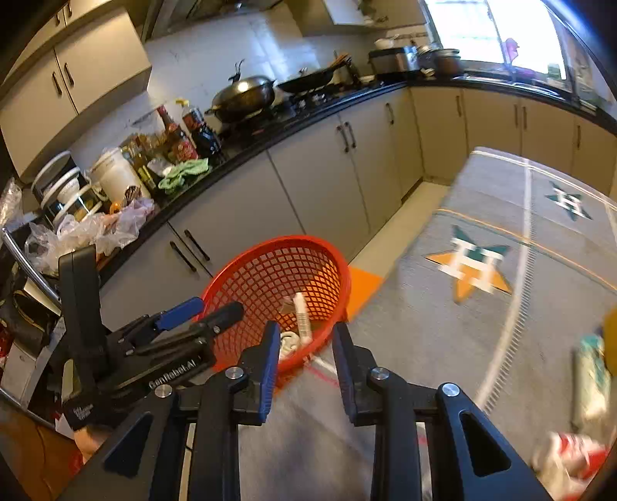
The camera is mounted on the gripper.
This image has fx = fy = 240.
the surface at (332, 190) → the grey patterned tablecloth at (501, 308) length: 89.4 centimetres
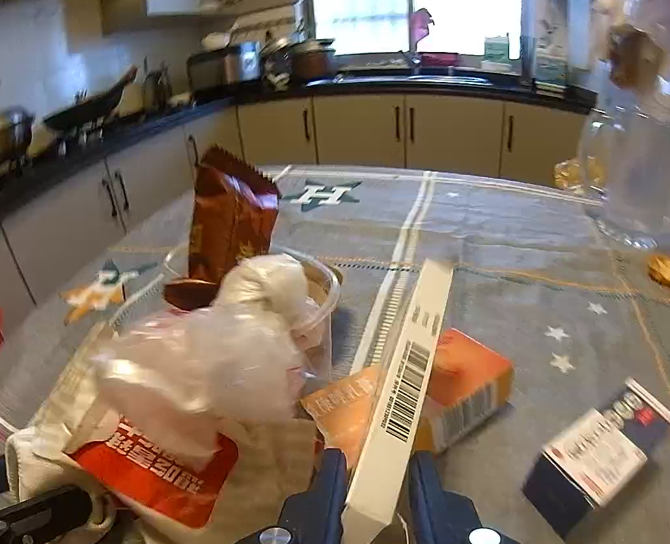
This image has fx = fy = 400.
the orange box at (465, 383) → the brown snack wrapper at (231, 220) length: 12.9 centimetres
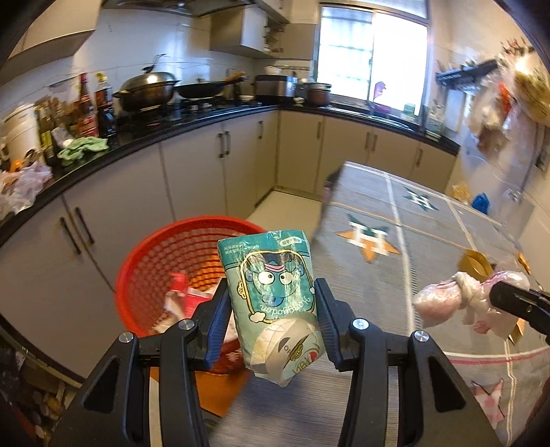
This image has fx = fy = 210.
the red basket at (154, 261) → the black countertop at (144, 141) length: 50.4 centimetres
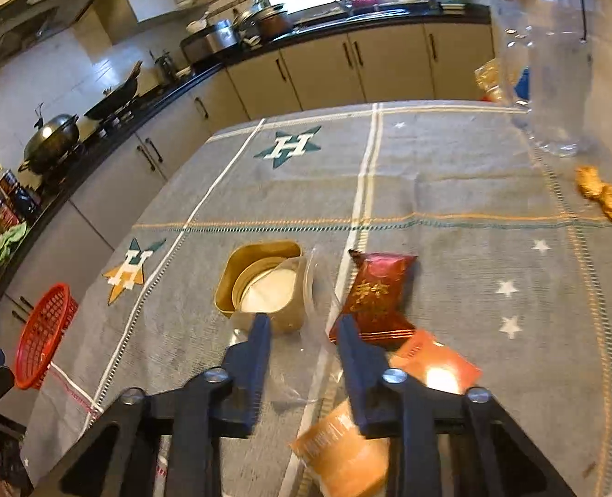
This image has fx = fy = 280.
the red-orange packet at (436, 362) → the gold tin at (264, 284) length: 13.3 centimetres
